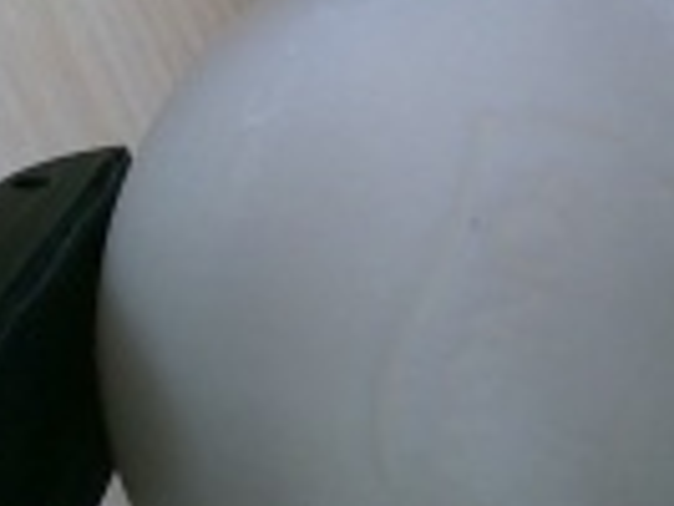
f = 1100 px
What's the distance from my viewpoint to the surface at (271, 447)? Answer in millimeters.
Its depth is about 76 mm.
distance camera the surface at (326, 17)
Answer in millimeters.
74 mm or so.
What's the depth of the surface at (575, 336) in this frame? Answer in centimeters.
Looks like 7.1 cm.
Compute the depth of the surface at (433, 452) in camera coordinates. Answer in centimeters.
About 7.4 cm from the camera.
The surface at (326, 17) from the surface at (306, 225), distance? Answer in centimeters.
Looks like 1.4 cm.
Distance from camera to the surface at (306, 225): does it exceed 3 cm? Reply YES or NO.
YES
